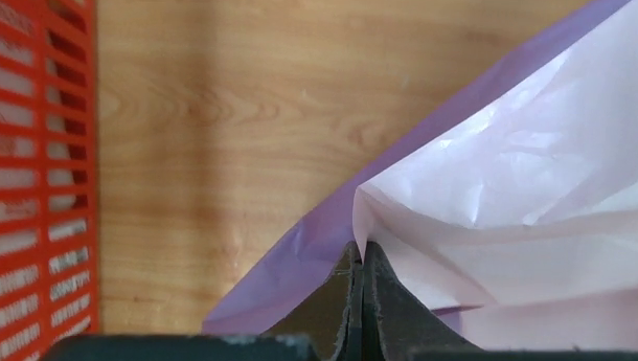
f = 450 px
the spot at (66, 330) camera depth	262 millimeters
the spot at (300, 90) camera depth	295 millimeters
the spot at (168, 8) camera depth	303 millimeters
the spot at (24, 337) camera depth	228 millimeters
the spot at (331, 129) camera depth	293 millimeters
